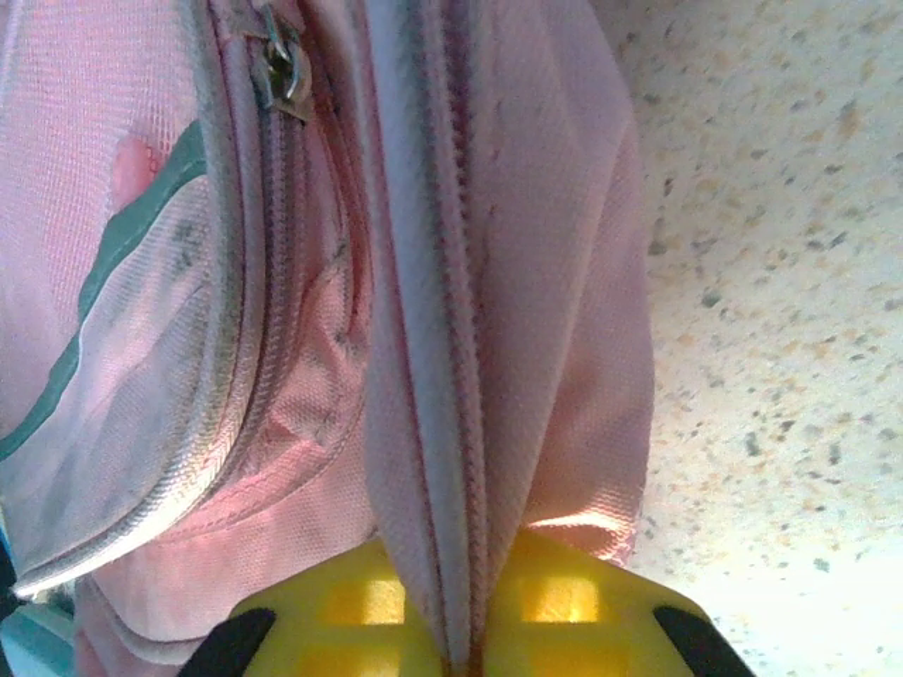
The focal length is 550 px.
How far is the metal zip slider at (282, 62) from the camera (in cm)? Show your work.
Real size ≈ 1.0 cm
Edges: (255, 64), (309, 62)
Size in the image = √((309 − 255)² + (64 − 62)²) = 54 px
Distance from the camera = focal length × real size ÷ size in the image = 550 × 1.0 ÷ 54 = 10.2 cm
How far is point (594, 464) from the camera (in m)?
0.106
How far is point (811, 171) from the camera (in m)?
0.111
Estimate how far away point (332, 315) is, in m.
0.127
